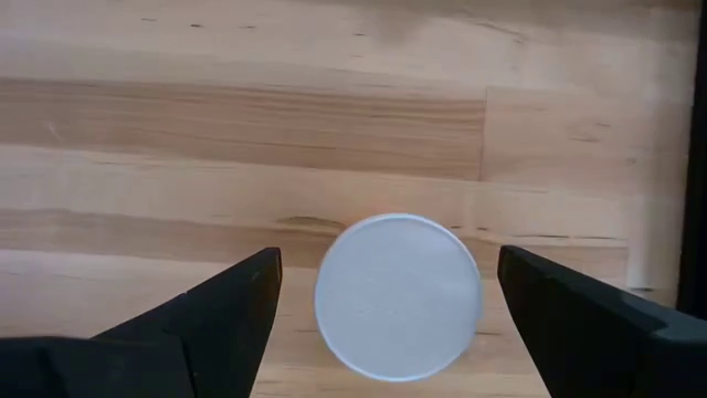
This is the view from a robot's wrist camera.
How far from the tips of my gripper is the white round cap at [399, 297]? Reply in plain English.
Approximately 0.7 in.

